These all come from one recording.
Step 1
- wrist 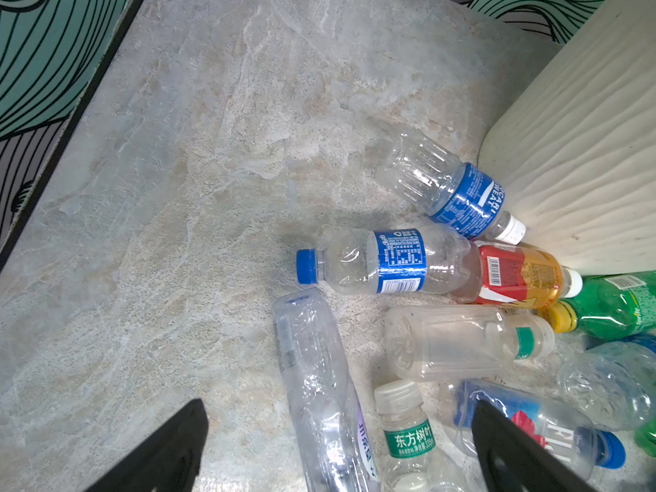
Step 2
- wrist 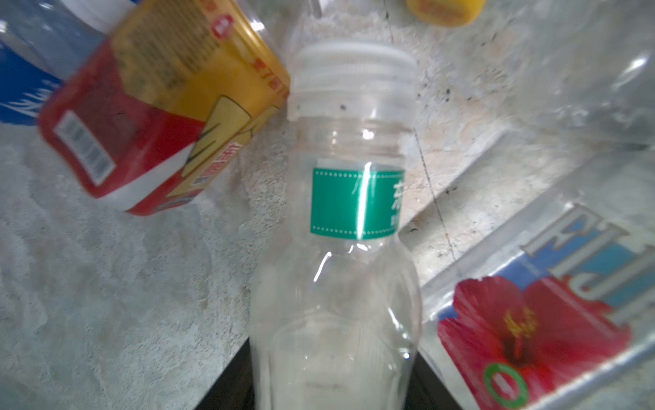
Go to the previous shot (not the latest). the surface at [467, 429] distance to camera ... 24.8 cm
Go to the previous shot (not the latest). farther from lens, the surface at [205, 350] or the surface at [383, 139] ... the surface at [383, 139]
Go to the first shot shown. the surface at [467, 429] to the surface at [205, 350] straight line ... 25.0 cm
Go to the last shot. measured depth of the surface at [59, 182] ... 16.1 cm
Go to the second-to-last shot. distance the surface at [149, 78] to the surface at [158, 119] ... 4.7 cm
